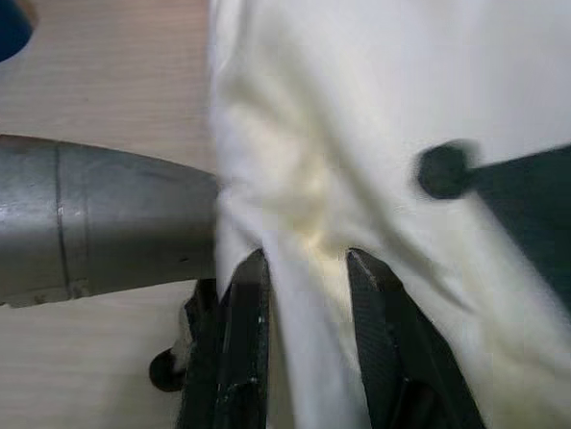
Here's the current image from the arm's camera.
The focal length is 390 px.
How far off is point (450, 420) from whoever took this picture?
A: 6.4 cm
B: 1.9 cm
C: 3.5 cm
D: 11.8 cm
A

From where this photo was taken, how far away is the floor at (86, 80)?
A: 150.2 cm
B: 83.9 cm
B

Under 30 cm from the camera, point (123, 221)?
A: Yes
B: No
A

Is point (458, 315) nearer the camera than point (343, 97), or is it the reverse?
A: point (458, 315)
B: point (343, 97)
A

